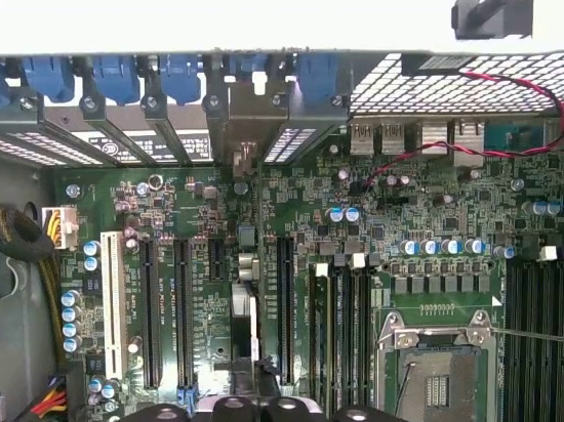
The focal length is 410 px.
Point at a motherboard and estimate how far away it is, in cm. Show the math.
Location: (366, 287)
Endpoints: (61, 270), (543, 307)
Apparent size = √((543 − 61)² + (307 − 270)²) = 483 px
Actual size ≈ 29.7 cm
Depth = focal length × actual size ÷ apparent size = 410 × 29.7 ÷ 483 = 25.2 cm
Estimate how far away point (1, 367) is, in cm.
19.2
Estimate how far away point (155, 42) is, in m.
0.091
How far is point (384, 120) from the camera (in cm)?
21.5
